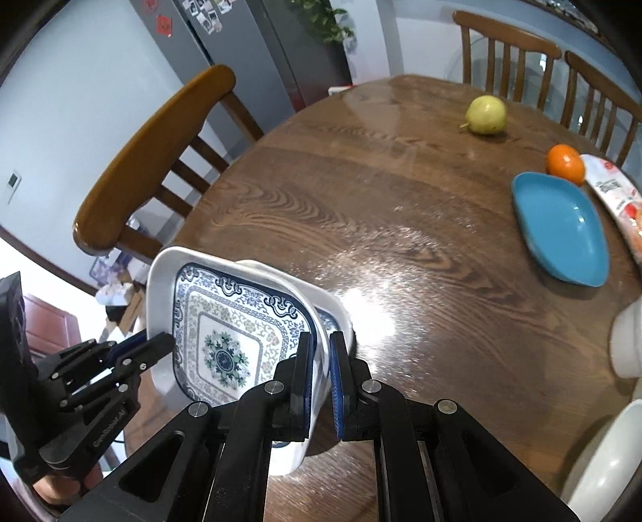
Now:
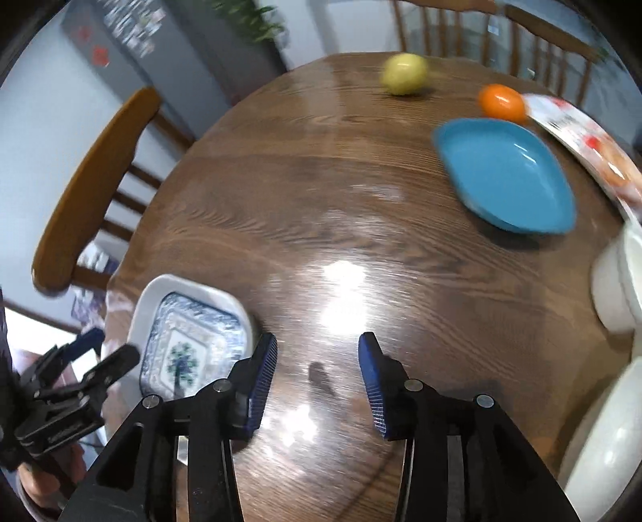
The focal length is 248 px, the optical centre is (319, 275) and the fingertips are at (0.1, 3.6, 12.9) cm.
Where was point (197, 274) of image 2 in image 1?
[274, 263]
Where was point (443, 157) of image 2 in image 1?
[517, 204]
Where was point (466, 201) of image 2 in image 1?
[527, 246]
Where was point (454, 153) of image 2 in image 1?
[525, 202]
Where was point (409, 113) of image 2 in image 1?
[483, 152]
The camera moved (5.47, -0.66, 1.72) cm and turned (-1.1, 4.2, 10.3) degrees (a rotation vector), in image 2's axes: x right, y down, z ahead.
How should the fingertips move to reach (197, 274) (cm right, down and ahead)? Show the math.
In image 1: (274, 263)
Lens distortion: too large to triangulate
Estimated depth ~ 22.5 cm
Right of the camera ~ -12.1 cm
Down from the camera ~ 0.0 cm
From the fingertips = (right, down, depth) - fingertips = (-12.1, 0.0, 22.5) - (0.1, 3.6, 12.9) = (-12.2, -3.6, 9.6) cm
Is that point where the fingertips would close? no
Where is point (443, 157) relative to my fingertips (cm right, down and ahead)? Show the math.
In image 1: (517, 204)
Lens distortion: too large to triangulate
Estimated depth ~ 17.5 cm
Right of the camera ~ 10.6 cm
Down from the camera ~ -10.0 cm
From the fingertips = (right, down, depth) - fingertips = (10.6, -10.0, 17.5) - (0.1, 3.6, 12.9) = (10.5, -13.6, 4.6) cm
Is that point where the fingertips would close? no
